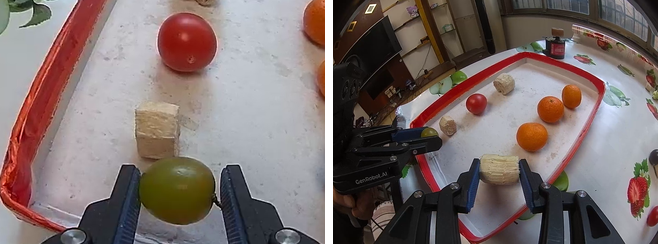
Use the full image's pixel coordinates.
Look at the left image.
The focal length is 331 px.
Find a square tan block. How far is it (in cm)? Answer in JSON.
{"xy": [157, 130], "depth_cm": 13.6}
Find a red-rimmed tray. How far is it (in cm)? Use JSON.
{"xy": [68, 39], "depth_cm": 15.1}
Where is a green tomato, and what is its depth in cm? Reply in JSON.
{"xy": [177, 190], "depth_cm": 11.0}
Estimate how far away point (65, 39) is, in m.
0.147
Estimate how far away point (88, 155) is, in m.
0.147
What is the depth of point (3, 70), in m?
0.161
